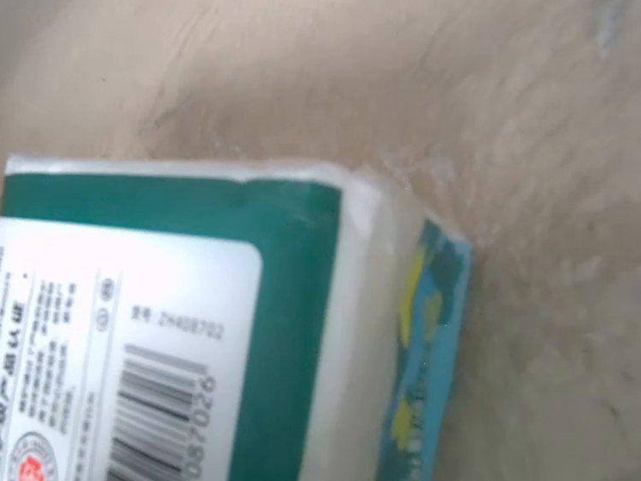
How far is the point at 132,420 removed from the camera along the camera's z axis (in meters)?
0.087

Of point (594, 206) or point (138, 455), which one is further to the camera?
point (594, 206)

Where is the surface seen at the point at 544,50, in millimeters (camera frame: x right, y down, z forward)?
(44, -34, 125)

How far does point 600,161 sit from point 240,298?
75 millimetres

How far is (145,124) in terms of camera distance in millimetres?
187

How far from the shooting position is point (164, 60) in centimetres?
18.6

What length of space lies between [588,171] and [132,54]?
5.72 inches

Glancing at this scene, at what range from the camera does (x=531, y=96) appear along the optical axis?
125mm

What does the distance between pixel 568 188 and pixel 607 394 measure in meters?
0.036

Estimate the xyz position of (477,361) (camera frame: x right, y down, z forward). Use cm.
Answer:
(3.2, 2.4, 12.1)

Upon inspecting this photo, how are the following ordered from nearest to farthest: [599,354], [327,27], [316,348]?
[316,348] < [599,354] < [327,27]

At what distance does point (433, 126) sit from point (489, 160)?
1.5 cm

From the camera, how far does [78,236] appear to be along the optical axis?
0.102 meters

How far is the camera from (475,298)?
123mm

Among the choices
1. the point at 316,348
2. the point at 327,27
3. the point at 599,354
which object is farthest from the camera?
the point at 327,27

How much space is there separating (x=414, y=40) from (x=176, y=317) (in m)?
0.087

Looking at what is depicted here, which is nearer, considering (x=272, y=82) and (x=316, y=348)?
(x=316, y=348)

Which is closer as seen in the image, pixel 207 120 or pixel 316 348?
pixel 316 348

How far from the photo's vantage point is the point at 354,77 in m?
0.148

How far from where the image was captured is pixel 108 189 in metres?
0.100

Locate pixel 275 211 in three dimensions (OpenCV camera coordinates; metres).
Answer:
(-0.006, -0.003, 0.080)

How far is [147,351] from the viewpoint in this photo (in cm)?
8.8

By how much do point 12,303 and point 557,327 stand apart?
107 mm
